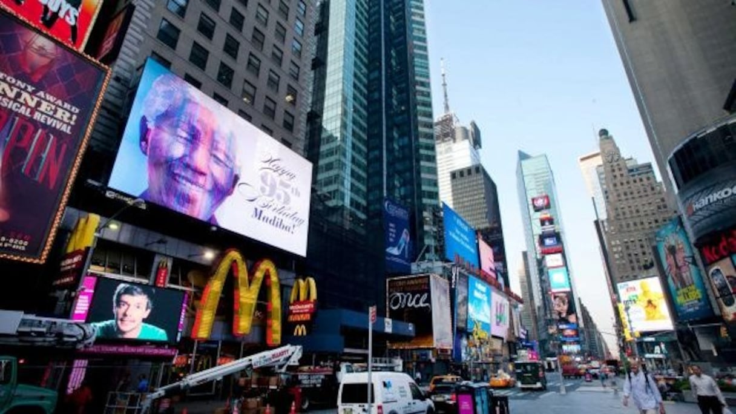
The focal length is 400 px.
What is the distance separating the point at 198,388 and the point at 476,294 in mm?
57002

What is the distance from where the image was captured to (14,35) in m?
17.6

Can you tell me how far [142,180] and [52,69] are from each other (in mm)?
6508

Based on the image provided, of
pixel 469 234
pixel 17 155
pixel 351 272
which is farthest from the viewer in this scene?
pixel 469 234

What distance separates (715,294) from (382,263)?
3917 cm

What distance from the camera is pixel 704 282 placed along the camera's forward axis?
54.4 meters

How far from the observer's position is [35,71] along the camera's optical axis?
18.1m

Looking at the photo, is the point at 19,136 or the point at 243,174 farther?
the point at 243,174

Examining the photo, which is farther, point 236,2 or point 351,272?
point 351,272

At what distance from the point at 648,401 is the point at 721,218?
36616mm

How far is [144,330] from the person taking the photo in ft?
66.8

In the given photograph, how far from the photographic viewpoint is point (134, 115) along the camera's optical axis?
74.5 ft

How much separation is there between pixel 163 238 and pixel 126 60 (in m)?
11.9

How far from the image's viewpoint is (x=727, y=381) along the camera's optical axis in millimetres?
26156

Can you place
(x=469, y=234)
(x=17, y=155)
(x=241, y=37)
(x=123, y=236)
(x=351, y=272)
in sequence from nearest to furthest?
(x=17, y=155) → (x=123, y=236) → (x=241, y=37) → (x=351, y=272) → (x=469, y=234)

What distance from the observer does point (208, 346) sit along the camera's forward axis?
88.3 ft

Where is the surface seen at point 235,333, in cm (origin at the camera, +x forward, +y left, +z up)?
(2520, 843, -808)

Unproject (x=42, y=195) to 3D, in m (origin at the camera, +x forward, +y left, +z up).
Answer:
(17.48, 14.39, 0.50)

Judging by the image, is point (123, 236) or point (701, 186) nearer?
point (123, 236)

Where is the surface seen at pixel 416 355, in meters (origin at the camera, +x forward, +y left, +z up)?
(61.31, -7.56, -23.04)

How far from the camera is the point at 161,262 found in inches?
956

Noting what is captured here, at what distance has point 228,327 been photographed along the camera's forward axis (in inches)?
1083

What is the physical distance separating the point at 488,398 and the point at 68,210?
22336mm
